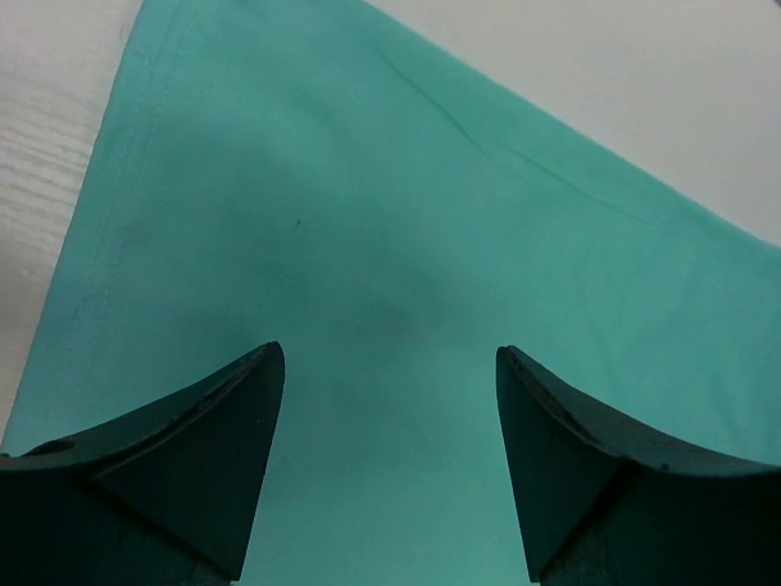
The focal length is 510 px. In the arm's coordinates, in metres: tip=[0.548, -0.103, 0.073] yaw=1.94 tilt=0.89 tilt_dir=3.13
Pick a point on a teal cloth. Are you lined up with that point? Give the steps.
Teal cloth: at (309, 182)
Going straight down, the gripper lands at: (339, 329)
Error right in the picture ≈ -0.012 m
Error up in the picture ≈ 0.056 m
Picture right, in the arm's axes = (cos(yaw), sin(yaw)) = (cos(1.94), sin(1.94)) = (-0.361, 0.933)
Picture up, in the arm's axes = (-sin(yaw), cos(yaw)) = (-0.933, -0.361)
Move = error right × picture right + error up × picture up = -0.012 × (-0.361, 0.933) + 0.056 × (-0.933, -0.361) = (-0.048, -0.031) m
Target = tip + move = (0.548, -0.103) + (-0.048, -0.031) = (0.500, -0.134) m
Length of the move = √((-0.048)² + (-0.031)²) = 0.057 m
Lined up (within 0.02 m)? 0.057 ≥ 0.02, so no
